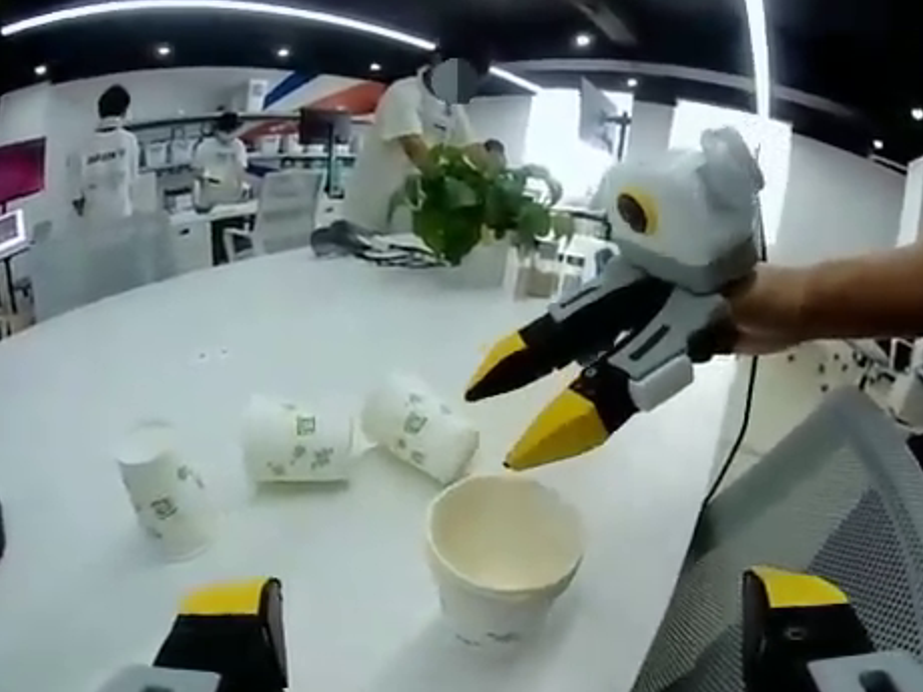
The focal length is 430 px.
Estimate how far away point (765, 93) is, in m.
3.113
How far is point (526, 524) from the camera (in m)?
0.210
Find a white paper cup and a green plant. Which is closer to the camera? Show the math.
White paper cup: pixel (410, 422), depth ≈ 33.2 cm
Green plant: pixel (458, 201), depth ≈ 75.6 cm
Depths: 33.2 < 75.6
Closer: white paper cup
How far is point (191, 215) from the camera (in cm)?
215.3
